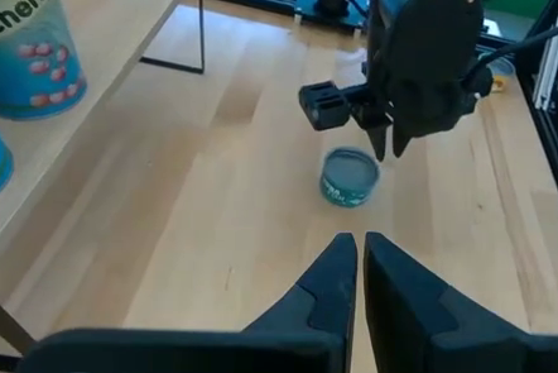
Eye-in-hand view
The width across the teal can at 349,178 works out to 63 mm.
